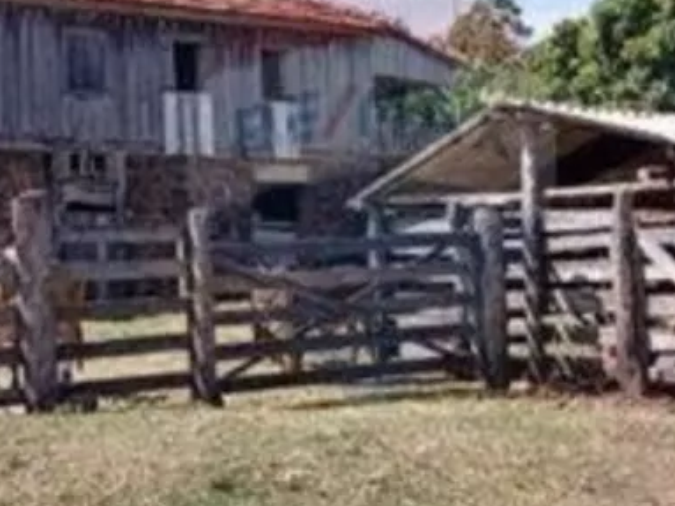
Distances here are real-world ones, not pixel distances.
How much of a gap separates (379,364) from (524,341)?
6.98 ft

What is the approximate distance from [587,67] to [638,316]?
2102 cm

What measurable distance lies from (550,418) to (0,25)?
62.3ft

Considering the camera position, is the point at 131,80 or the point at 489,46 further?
the point at 489,46

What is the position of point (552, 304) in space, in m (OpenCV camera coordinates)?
(2.11, 0.50, 16.43)

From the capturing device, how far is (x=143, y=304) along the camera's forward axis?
40.8ft

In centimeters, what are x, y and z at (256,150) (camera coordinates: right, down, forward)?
(-156, -197, 3216)

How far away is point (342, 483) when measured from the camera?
8764 millimetres

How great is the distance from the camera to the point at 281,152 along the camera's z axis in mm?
32462

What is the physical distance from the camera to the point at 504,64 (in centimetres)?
4280

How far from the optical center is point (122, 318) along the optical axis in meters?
13.4

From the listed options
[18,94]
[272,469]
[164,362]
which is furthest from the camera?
[18,94]

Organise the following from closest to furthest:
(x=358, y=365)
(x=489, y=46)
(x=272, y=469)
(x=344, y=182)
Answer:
(x=272, y=469) → (x=358, y=365) → (x=344, y=182) → (x=489, y=46)

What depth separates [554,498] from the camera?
886 cm

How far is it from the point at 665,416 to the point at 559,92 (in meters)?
24.5

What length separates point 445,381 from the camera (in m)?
16.1

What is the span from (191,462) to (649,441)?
326cm

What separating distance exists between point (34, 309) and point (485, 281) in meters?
5.00

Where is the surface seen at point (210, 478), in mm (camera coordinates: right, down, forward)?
(-651, 1158, 8643)

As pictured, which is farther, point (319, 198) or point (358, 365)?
point (319, 198)

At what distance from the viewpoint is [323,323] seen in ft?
48.2

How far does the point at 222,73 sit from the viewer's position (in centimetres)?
3179

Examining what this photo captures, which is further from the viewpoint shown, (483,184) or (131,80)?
(131,80)
